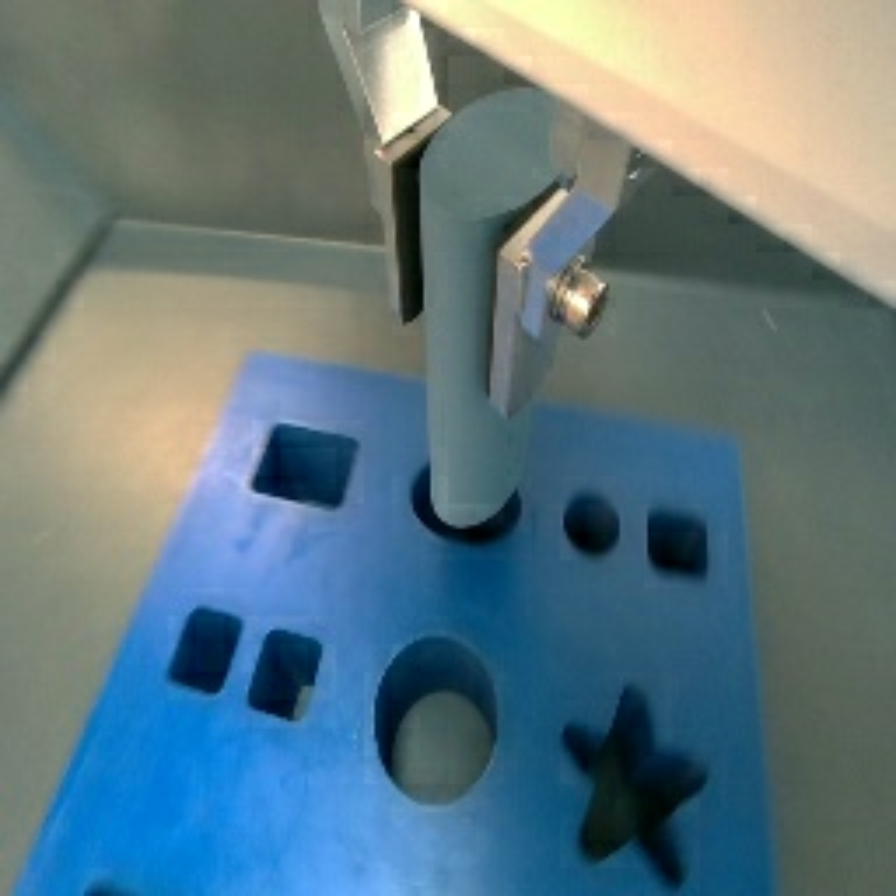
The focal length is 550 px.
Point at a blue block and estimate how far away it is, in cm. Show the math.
Location: (299, 561)
Opposite edges: (131, 624), (750, 624)
Size in the image = 750 - 131 = 619 px
Physical size ≈ 23.0 cm
Distance = focal length × physical size / size in the image = 550 × 23.0 / 619 = 20.4 cm
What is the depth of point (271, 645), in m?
0.207
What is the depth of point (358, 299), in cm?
35.4
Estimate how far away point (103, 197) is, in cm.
40.1
